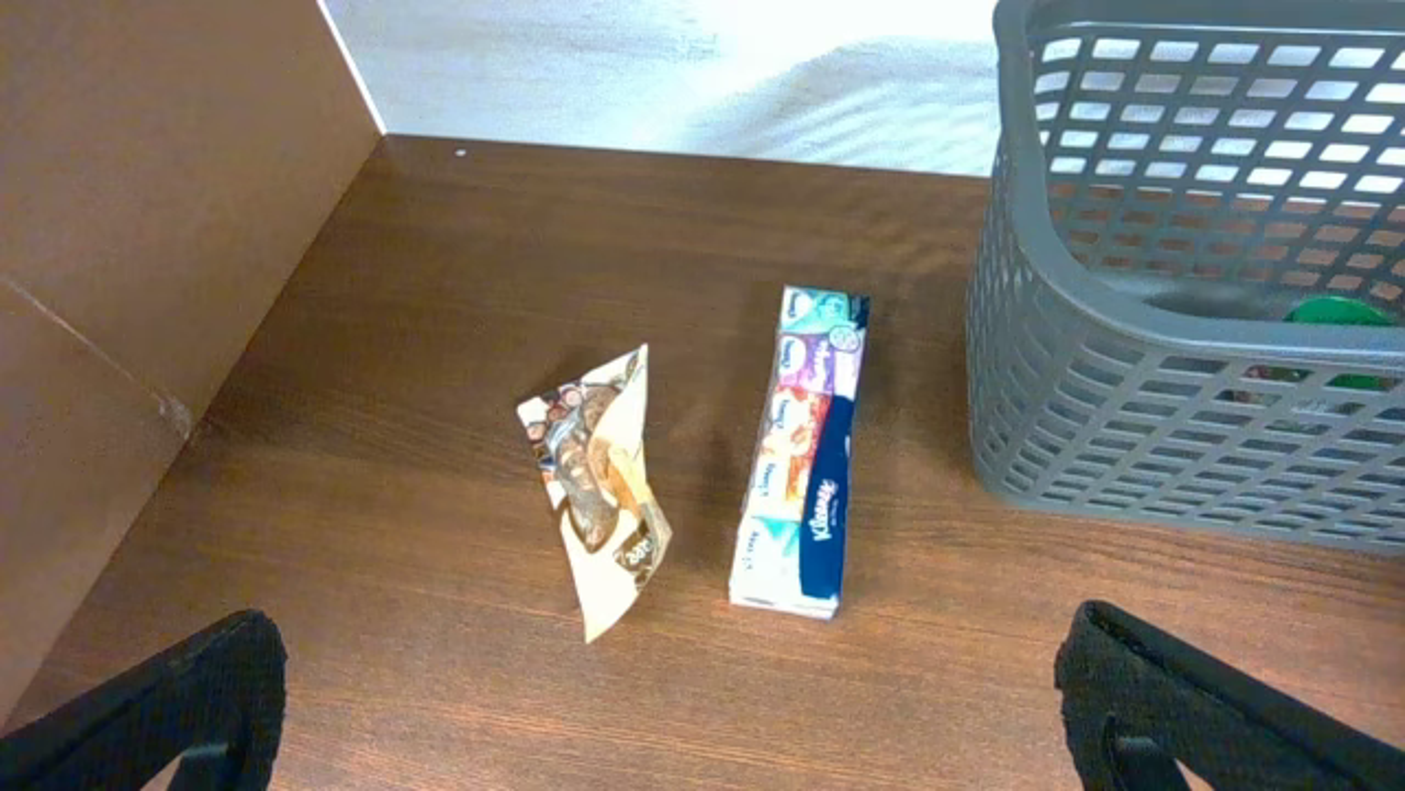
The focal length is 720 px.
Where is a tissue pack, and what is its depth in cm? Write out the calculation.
Position in the image: (802, 449)
Opposite edges: (757, 448), (849, 456)
Apparent size = √((849 − 757)² + (456 − 448)²) = 92 px
Real size ≈ 6.7 cm
Distance = focal length × real size / apparent size = 720 × 6.7 / 92 = 52.4 cm
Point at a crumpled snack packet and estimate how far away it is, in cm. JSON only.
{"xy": [598, 475], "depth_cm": 52.5}
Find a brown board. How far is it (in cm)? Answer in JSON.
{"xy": [152, 262], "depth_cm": 57.1}
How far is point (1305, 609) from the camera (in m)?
0.497
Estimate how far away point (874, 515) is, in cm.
55.3
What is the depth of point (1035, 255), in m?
0.328
